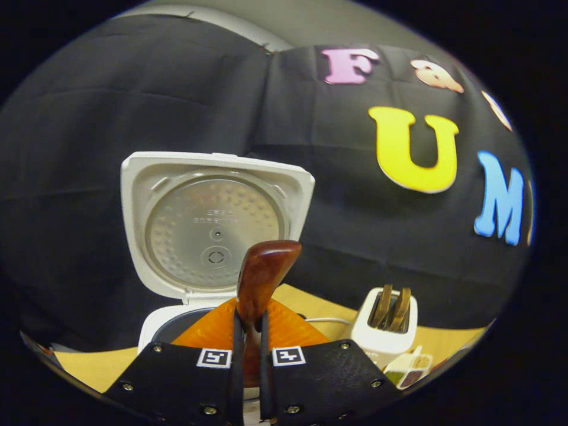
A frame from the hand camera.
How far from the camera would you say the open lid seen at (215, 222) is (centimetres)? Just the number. 21.2
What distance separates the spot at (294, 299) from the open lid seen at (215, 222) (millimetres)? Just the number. 477
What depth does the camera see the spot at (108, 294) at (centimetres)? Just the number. 49.7
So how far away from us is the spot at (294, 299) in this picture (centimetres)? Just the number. 55.9
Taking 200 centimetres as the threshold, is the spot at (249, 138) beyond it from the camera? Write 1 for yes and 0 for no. 0
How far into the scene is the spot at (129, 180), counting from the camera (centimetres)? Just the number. 13.0
